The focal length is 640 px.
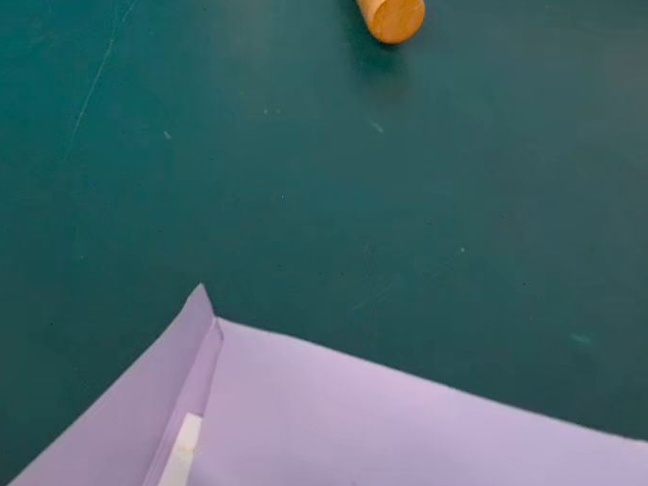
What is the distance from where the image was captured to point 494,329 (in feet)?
0.701

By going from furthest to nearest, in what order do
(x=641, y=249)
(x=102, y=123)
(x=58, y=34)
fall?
(x=58, y=34) → (x=102, y=123) → (x=641, y=249)

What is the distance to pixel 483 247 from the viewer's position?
0.236 m

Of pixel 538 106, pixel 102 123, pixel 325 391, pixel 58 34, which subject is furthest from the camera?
pixel 58 34

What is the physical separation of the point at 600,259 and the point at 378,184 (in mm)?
70

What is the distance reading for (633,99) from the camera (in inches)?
11.72

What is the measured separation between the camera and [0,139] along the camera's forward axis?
0.255 meters

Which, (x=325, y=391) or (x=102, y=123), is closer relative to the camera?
(x=325, y=391)

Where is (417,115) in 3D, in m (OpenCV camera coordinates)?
(0.034, -0.049, 0.284)

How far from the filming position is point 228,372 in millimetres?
191

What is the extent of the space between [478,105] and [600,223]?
68 millimetres

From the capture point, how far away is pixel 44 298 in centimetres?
20.2

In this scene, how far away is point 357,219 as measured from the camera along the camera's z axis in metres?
0.240

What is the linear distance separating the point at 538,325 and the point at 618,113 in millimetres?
112

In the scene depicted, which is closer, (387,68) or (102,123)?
(102,123)

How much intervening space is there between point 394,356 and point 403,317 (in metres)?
0.014

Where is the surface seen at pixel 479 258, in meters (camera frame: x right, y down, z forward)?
(0.046, 0.004, 0.232)

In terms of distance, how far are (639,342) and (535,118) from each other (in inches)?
3.95

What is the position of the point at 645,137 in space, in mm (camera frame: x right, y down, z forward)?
(109, -36, 281)

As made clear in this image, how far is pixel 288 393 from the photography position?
18.8 centimetres

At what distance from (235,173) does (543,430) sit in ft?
0.415

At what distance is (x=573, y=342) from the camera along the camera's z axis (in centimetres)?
21.3

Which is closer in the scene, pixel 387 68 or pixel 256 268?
pixel 256 268
